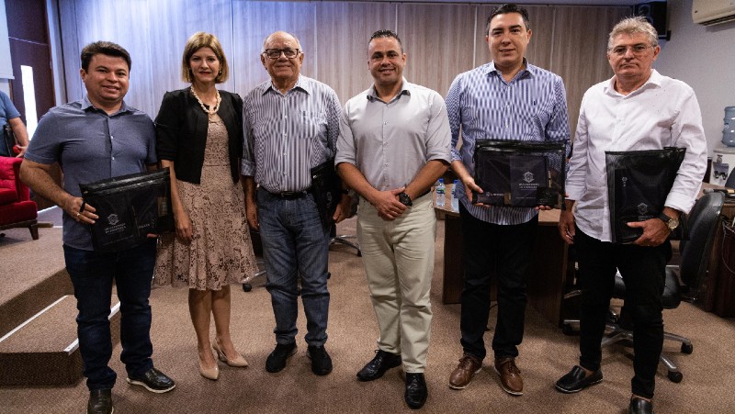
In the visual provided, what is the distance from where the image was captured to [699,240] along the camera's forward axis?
2348mm

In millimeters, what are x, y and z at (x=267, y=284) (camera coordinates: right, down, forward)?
(-462, 358, 2387)

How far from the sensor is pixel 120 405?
84.5 inches

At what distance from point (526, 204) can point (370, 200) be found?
0.60m

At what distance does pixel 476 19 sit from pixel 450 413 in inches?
228

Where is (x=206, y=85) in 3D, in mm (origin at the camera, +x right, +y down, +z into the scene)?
(-683, -514, 2182)

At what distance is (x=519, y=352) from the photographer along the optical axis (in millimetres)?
2635

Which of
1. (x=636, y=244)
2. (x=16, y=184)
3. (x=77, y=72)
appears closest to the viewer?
(x=636, y=244)

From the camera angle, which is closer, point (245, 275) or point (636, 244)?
point (636, 244)

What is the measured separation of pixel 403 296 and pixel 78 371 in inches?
60.4

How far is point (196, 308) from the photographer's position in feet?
7.68

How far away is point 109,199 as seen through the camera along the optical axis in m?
1.84

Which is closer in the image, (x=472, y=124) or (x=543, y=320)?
(x=472, y=124)

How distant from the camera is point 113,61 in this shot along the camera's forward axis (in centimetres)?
190

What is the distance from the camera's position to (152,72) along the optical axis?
21.8 ft

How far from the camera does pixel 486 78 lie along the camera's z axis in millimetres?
2102

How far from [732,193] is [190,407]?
341 cm

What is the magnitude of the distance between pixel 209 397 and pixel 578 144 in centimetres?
188

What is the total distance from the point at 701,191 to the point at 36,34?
23.1 feet

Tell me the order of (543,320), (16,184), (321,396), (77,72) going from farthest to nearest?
(77,72) → (16,184) → (543,320) → (321,396)

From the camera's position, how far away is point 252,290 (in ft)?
11.8

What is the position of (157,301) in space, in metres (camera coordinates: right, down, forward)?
(-1.37, 0.62, 3.35)

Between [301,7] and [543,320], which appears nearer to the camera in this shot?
[543,320]
